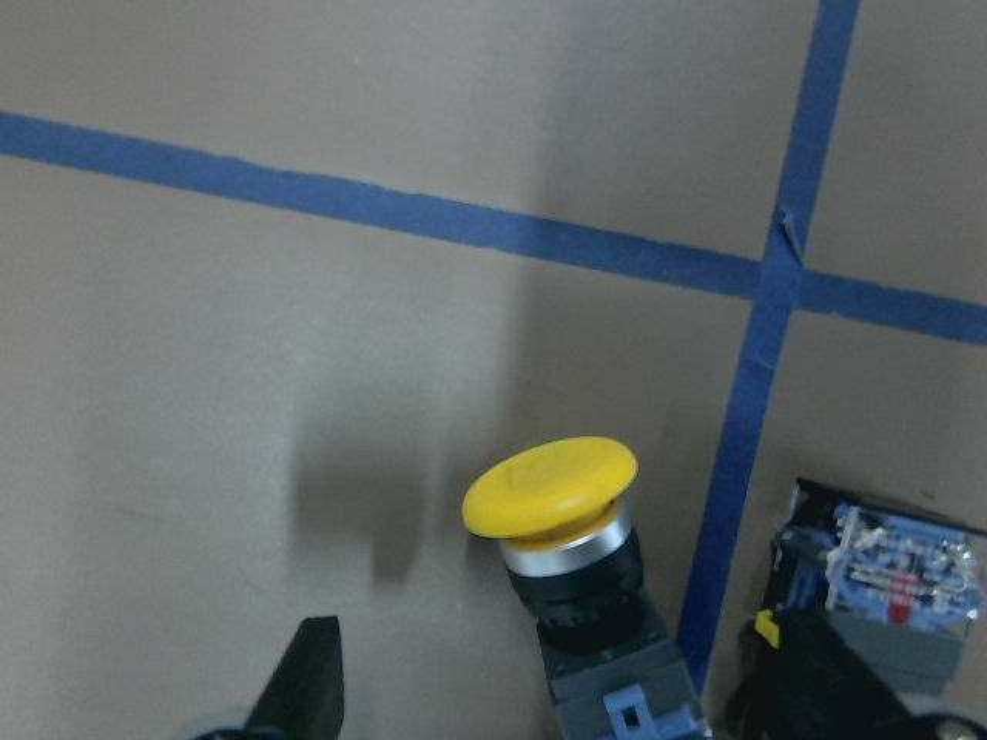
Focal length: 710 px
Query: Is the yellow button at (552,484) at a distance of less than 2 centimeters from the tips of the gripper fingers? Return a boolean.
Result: False
